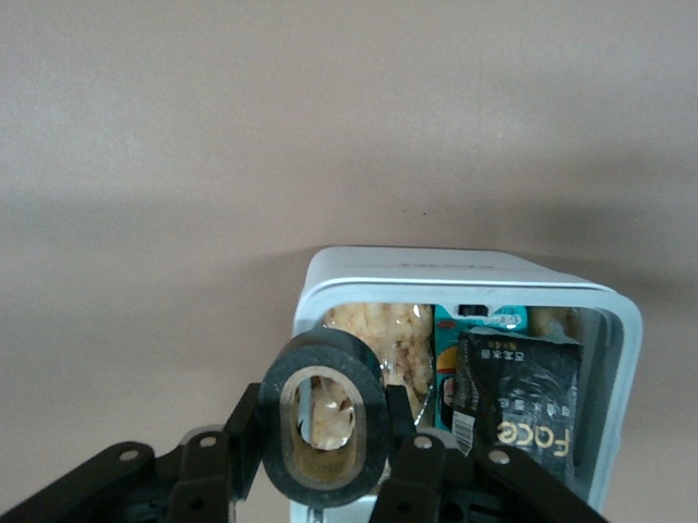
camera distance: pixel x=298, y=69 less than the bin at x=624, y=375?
Nope.

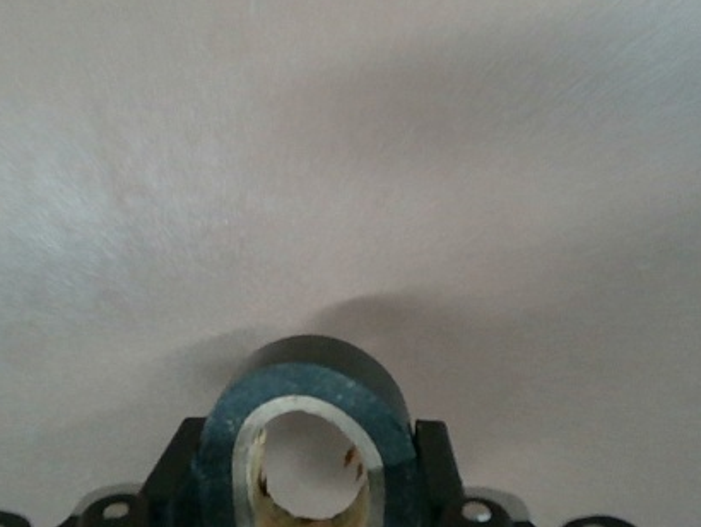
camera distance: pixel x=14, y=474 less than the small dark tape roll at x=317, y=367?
Nope.

